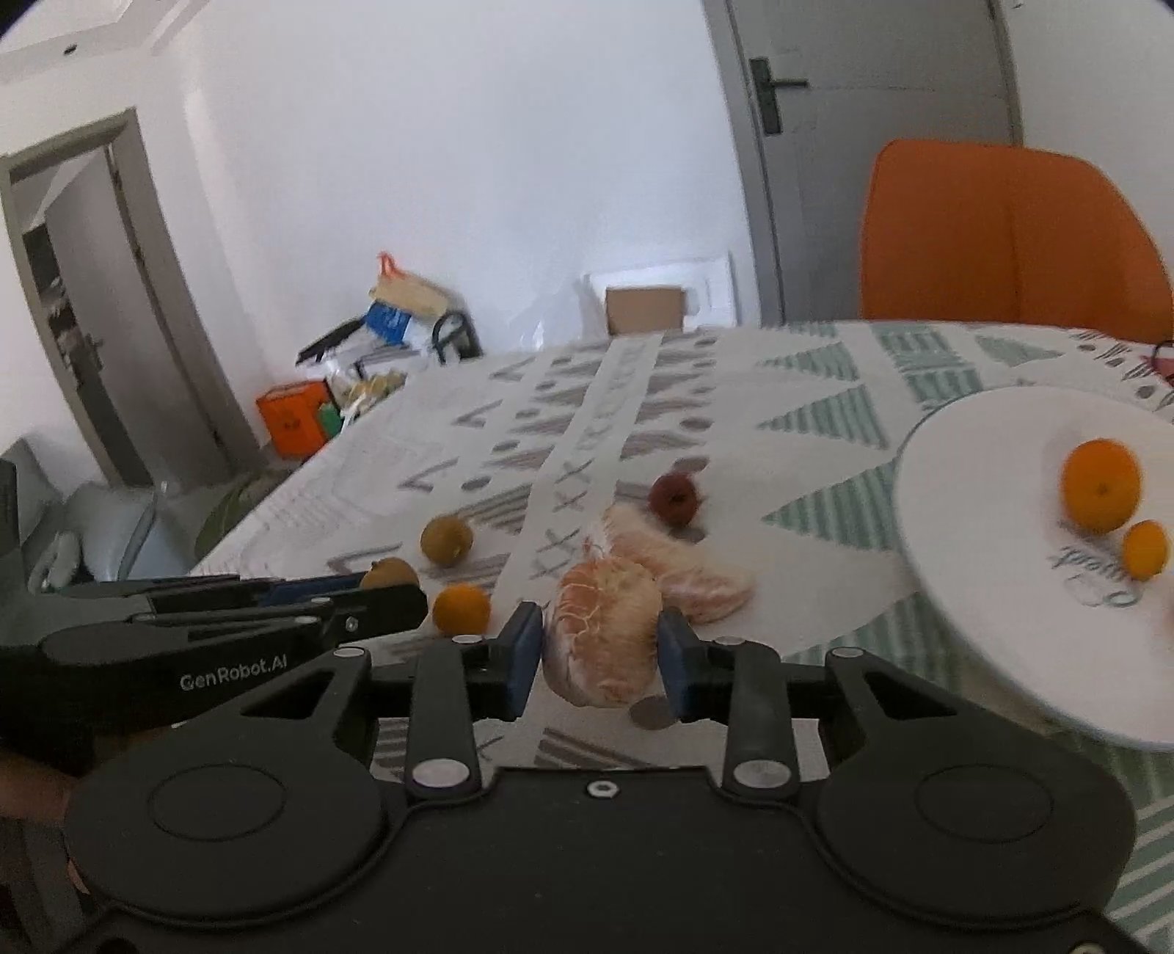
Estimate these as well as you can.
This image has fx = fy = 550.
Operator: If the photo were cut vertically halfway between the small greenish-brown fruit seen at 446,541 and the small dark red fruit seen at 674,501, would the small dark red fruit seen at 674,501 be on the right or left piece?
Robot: Right.
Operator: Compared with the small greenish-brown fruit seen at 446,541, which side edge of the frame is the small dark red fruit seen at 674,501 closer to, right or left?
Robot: Right.
